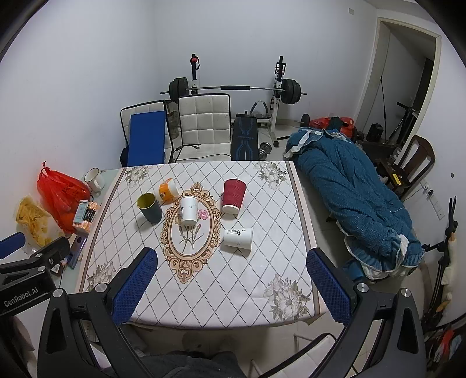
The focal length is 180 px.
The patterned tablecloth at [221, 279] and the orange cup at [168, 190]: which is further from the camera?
orange cup
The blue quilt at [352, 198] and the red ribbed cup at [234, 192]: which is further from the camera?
blue quilt
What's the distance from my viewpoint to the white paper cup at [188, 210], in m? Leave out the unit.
0.605
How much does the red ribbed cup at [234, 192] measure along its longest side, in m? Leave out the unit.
0.133
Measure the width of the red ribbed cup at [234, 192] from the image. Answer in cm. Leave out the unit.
7.7
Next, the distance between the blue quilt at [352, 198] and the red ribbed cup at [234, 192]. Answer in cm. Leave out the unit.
101.1
